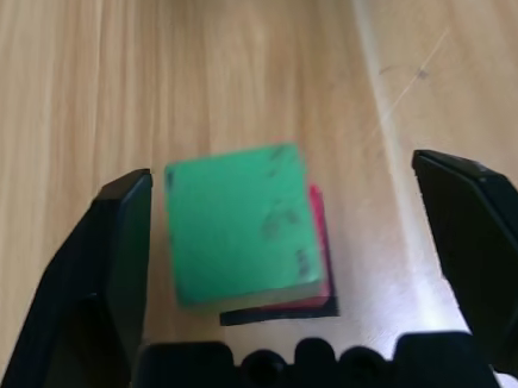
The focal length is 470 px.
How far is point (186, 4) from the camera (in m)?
0.26
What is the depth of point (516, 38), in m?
0.23
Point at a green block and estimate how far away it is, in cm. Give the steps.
Location: (245, 250)
Endpoints: (170, 243), (312, 218)
Apparent size = √((312 - 170)² + (243 - 218)²) = 144 px
Real size ≈ 4.2 cm
Depth = focal length × real size / apparent size = 470 × 4.2 / 144 = 13.7 cm
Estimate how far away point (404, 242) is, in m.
0.20
